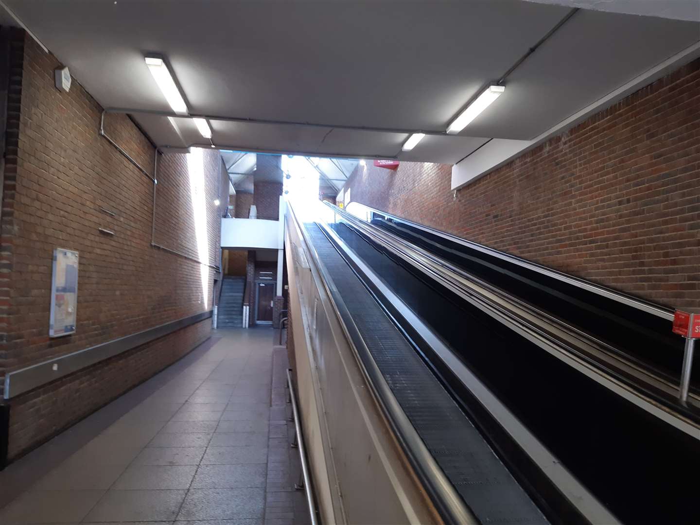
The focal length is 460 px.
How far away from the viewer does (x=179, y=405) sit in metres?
6.27

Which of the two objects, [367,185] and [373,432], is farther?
[367,185]

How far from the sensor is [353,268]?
8.49 m

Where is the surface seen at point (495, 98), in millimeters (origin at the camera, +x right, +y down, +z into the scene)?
(1692, -1901, 5293)

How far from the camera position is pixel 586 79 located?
479 centimetres

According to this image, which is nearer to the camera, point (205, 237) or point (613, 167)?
point (613, 167)

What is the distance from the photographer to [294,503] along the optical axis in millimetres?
3584

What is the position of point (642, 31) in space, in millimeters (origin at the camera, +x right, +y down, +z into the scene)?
(2457, -1935, 3820)

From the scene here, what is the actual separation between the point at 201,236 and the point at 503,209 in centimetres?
843

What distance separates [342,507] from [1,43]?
4641mm

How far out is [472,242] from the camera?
27.5 feet

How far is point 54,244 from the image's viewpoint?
4.58 metres

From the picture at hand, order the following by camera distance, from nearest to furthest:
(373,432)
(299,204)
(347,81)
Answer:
(373,432)
(347,81)
(299,204)

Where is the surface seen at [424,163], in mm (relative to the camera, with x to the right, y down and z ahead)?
(2010, -2678, 12266)

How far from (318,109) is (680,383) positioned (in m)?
4.70

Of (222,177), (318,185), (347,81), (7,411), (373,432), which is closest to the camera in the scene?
(373,432)

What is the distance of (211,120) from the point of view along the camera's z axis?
22.2 feet

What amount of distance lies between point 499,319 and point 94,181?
4.86 m

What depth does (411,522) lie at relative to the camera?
54.9 inches

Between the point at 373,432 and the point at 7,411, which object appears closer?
the point at 373,432

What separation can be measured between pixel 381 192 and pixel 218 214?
636 cm

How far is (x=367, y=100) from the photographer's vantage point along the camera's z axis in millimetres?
5504

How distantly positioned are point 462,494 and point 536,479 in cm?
51
